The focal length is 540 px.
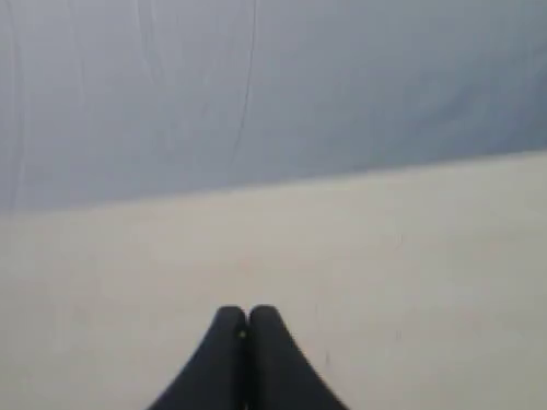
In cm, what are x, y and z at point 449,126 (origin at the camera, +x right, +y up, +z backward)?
(26.0, 11.7, -82.1)

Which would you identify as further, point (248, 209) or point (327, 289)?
point (248, 209)

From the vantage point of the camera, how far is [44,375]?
16.82 inches

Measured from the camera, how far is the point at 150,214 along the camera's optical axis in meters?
0.67

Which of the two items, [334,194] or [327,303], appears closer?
[327,303]

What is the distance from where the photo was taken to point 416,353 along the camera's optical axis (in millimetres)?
414

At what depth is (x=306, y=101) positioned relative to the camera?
79.5 centimetres

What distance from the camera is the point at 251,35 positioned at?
75.7 cm

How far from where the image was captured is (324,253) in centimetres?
55.3

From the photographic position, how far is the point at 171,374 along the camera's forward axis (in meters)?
0.41

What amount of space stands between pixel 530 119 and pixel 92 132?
2.117 feet

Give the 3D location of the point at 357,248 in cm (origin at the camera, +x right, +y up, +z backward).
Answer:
(8.5, -4.5, -55.6)

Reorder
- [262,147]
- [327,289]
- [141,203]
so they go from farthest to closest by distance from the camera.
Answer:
[262,147] > [141,203] > [327,289]

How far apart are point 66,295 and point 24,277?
0.07 meters

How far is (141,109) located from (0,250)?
0.28 meters

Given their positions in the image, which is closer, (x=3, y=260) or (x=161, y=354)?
(x=161, y=354)

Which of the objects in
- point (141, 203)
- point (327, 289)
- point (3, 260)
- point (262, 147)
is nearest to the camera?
point (327, 289)

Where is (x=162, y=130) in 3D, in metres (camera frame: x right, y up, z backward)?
(-0.165, 0.111, -0.791)

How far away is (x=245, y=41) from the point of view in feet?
2.49

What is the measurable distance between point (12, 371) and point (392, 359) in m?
0.30

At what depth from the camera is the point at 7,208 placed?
2.653 ft

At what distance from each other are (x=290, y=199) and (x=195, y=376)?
1.946 ft

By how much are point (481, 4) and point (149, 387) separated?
664 millimetres
